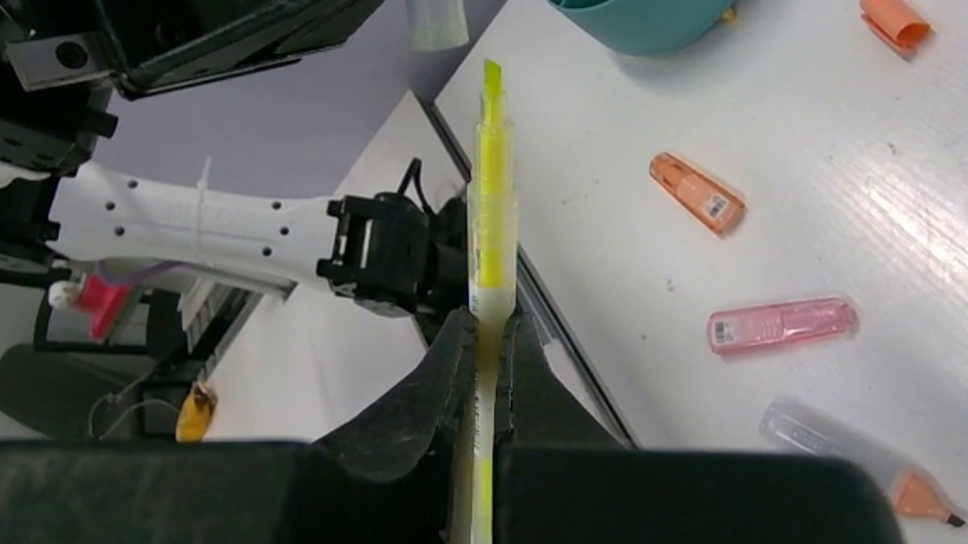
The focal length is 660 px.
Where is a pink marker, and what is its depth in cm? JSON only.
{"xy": [777, 323], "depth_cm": 38.5}
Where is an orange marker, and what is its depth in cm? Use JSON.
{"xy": [717, 206], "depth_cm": 43.3}
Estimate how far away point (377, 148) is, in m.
0.790
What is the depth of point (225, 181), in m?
0.773
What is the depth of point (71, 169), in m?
0.292
